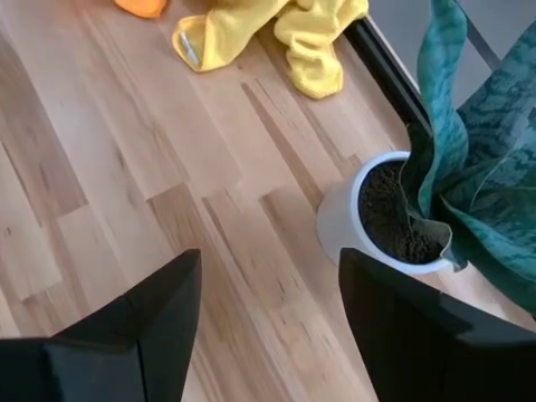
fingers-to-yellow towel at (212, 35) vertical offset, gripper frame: 8.5 centimeters up
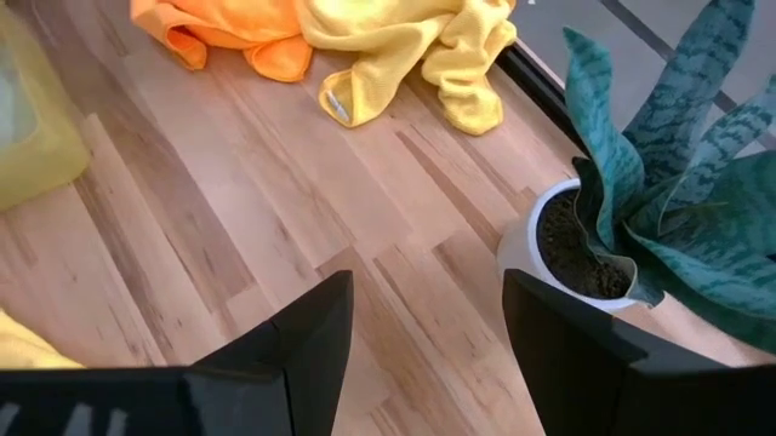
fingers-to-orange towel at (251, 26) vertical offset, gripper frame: 10.1 centimeters up
